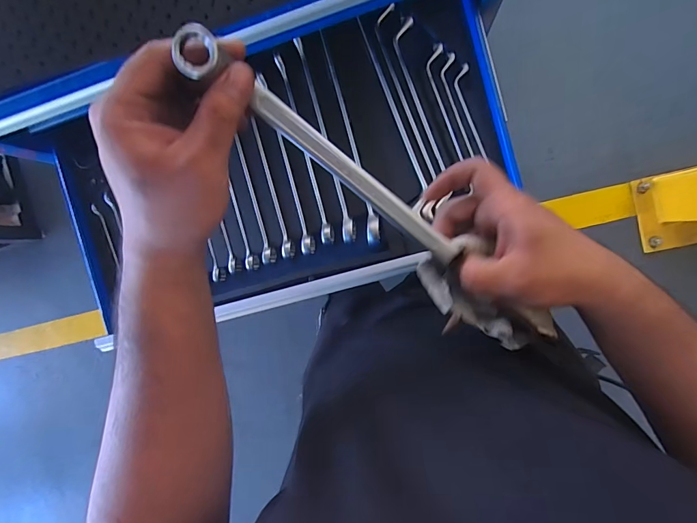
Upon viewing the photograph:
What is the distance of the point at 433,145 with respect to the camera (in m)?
0.50

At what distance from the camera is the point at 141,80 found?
0.21m

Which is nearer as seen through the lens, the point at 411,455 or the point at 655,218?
the point at 411,455

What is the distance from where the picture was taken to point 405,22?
504 mm

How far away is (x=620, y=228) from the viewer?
48.13 inches

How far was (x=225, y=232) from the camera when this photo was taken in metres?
0.55

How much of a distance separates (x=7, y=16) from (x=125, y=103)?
12.63 inches

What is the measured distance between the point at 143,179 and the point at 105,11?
287mm

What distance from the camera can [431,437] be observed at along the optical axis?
0.23 m

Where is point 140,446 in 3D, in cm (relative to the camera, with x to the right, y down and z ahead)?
(-13.7, 12.2, 25.9)

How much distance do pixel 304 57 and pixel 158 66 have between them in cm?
34.8

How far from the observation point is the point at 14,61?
382 mm

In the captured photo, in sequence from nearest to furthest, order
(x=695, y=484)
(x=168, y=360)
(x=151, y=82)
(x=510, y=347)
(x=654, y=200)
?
(x=695, y=484), (x=151, y=82), (x=168, y=360), (x=510, y=347), (x=654, y=200)

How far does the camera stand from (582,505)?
6.90 inches

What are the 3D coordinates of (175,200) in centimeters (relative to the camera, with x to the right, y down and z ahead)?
(-9.6, -3.4, 21.7)

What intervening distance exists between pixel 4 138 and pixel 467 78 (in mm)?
608

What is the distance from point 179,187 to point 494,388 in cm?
23.2

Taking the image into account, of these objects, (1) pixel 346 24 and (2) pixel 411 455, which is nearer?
(2) pixel 411 455

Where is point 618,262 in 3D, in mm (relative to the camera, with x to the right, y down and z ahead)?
(193, 1, 281)

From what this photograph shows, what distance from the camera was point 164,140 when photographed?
0.712 feet

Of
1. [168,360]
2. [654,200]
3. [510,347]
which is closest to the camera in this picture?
[168,360]

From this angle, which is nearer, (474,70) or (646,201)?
(474,70)

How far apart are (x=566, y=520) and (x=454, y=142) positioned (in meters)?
0.43
